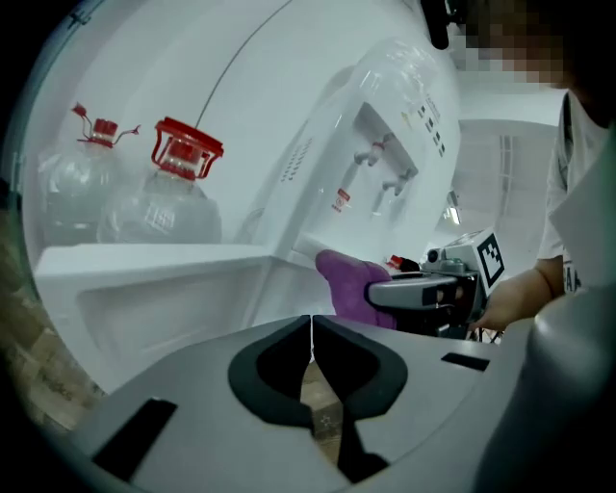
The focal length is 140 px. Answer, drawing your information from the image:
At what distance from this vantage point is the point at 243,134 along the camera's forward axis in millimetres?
345

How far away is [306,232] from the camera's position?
256 mm

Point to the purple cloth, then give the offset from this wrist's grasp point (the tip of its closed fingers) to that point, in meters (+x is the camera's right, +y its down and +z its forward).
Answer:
[351, 284], offset (0.039, -0.012, 0.042)

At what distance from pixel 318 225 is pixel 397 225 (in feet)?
0.793

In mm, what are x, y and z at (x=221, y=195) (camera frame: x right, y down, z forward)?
(-262, -151, 387)

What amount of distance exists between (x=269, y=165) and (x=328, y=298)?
470mm

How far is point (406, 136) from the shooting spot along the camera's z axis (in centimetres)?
25.6

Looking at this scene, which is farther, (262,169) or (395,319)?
(262,169)

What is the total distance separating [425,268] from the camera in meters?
0.180

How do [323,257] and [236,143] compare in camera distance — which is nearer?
[323,257]

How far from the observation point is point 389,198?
0.342m

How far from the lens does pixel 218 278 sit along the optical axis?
20.8 cm

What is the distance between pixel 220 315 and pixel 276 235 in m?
0.190

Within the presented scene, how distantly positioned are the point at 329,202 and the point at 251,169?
0.286 metres

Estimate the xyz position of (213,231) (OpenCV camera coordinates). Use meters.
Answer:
(-0.170, -0.026, 0.231)

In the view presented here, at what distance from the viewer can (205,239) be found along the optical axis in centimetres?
21.3

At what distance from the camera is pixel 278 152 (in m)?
0.410

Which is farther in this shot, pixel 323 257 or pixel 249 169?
pixel 249 169

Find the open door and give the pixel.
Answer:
(144, 280)
